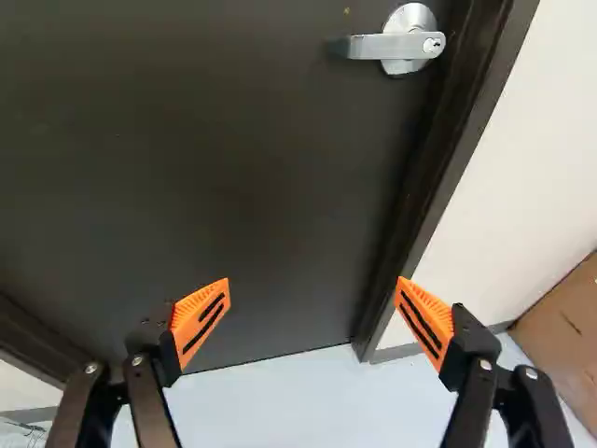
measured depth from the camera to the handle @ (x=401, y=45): 0.259m
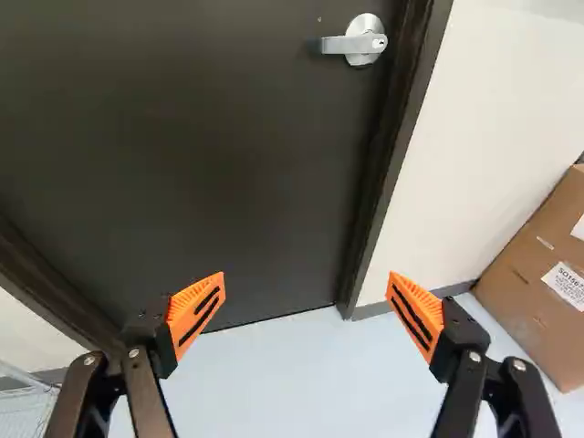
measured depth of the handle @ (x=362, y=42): 0.367m
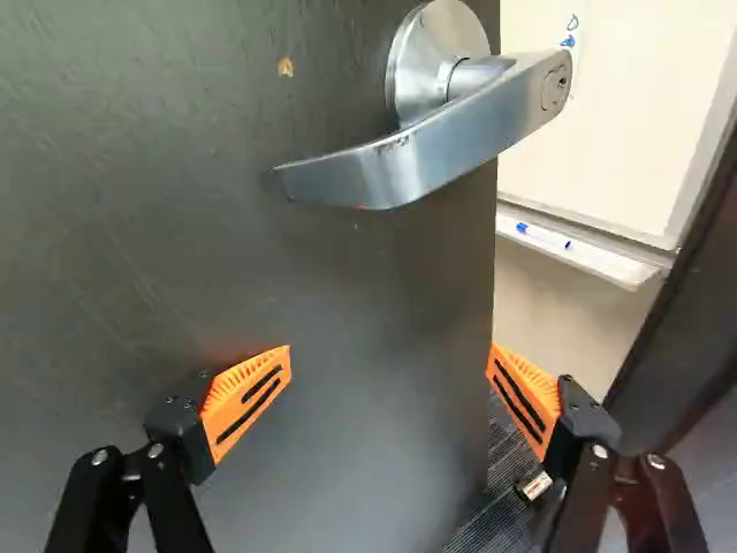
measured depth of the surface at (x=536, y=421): 0.129m
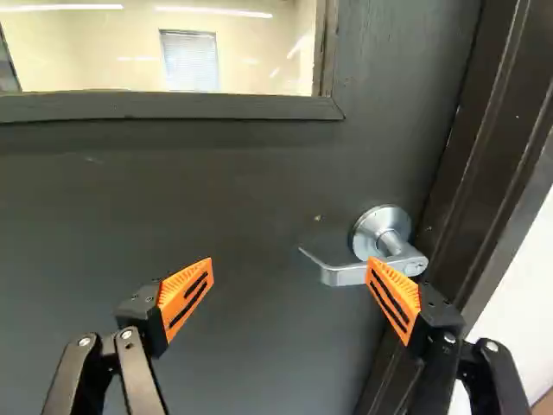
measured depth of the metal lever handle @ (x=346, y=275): 0.214m
